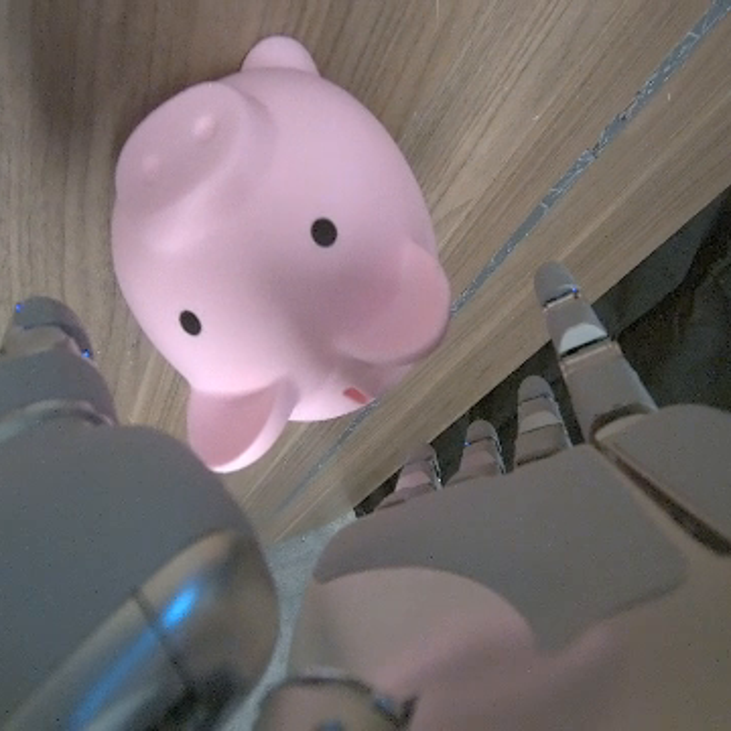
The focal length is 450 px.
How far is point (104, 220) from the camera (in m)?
0.195
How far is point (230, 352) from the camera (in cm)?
14.1
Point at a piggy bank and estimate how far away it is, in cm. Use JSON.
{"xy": [277, 242], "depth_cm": 13.2}
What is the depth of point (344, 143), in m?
0.140
